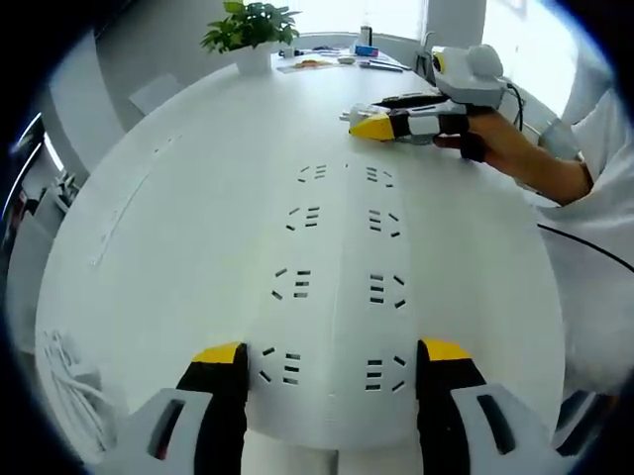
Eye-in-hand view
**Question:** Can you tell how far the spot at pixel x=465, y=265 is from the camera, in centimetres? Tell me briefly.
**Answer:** The spot at pixel x=465, y=265 appears at a camera distance of 13.9 centimetres.

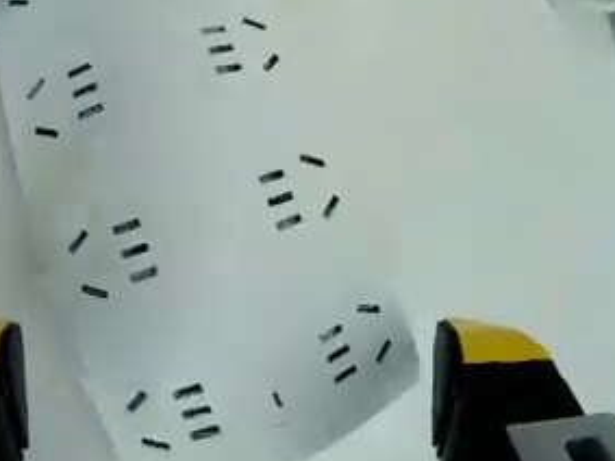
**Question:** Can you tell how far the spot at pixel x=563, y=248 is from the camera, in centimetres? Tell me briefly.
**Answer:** The spot at pixel x=563, y=248 appears at a camera distance of 18.2 centimetres.

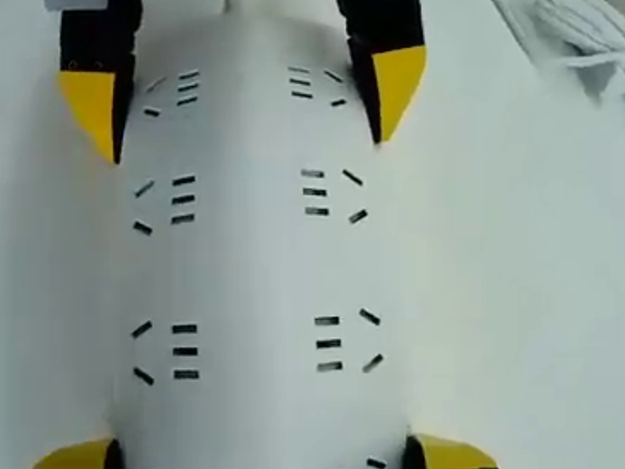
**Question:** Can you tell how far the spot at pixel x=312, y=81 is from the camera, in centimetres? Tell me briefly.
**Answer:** The spot at pixel x=312, y=81 appears at a camera distance of 12.5 centimetres.

